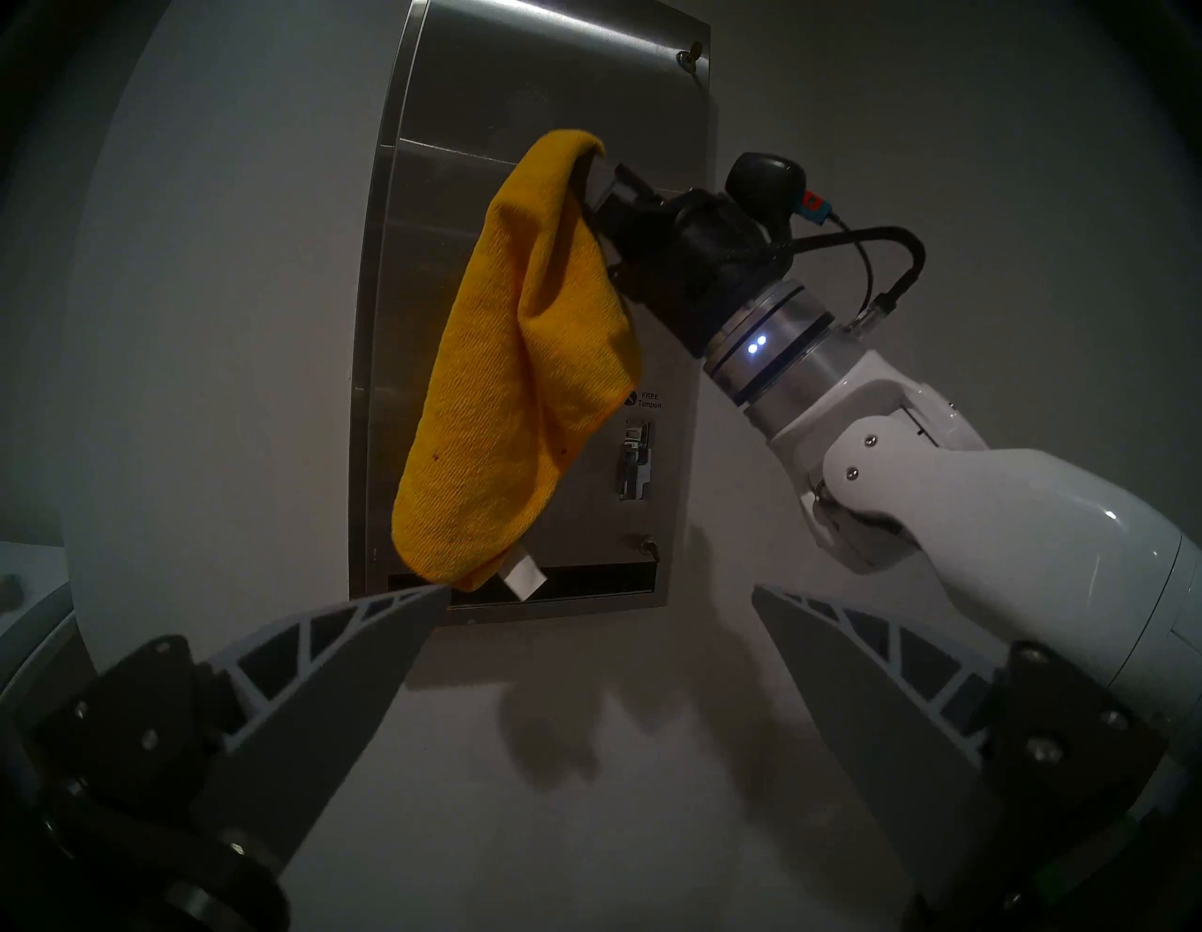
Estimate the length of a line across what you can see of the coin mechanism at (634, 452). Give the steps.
True size ≈ 7.4 cm
Opposite edges: (633, 500), (635, 426)
Size in the image = √((635 − 633)² + (500 − 426)²) = 74 px
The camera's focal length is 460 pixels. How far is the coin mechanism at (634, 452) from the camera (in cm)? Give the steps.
Distance = focal length × true size / size in the image = 460 × 7.4 / 74 = 46.0 cm
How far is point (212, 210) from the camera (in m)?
0.316
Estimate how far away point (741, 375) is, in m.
0.244
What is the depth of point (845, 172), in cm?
58.5
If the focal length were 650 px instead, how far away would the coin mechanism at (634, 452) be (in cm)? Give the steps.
Distance = focal length × true size / size in the image = 650 × 7.4 / 74 = 65.0 cm
